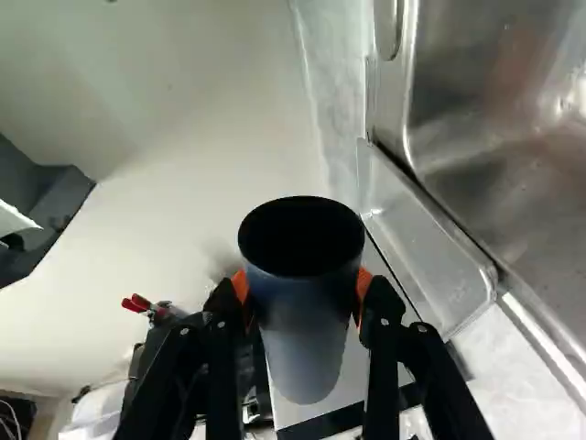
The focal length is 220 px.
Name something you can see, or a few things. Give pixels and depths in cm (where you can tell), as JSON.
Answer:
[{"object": "dark cup", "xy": [302, 340]}, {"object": "tray", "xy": [426, 247], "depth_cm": 34.8}]

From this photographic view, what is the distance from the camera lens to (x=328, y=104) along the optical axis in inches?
15.12

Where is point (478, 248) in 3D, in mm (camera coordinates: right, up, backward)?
(182, -21, -223)

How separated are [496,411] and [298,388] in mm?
347

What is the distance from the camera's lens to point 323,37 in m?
0.316

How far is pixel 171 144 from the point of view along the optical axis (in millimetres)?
395

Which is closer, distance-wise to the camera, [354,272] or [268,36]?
[354,272]

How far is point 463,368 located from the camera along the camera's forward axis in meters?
0.359

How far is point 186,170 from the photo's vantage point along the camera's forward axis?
436mm

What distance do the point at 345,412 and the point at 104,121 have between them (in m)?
0.592

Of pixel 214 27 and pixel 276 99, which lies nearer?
pixel 214 27

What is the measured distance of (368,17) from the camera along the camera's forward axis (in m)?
0.295

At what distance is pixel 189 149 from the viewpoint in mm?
409

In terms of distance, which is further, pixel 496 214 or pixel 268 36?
pixel 268 36

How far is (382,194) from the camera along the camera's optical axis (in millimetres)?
455

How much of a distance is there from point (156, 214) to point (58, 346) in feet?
2.569

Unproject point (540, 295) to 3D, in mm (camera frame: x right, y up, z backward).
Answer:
(217, -61, -193)

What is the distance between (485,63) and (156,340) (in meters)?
0.777
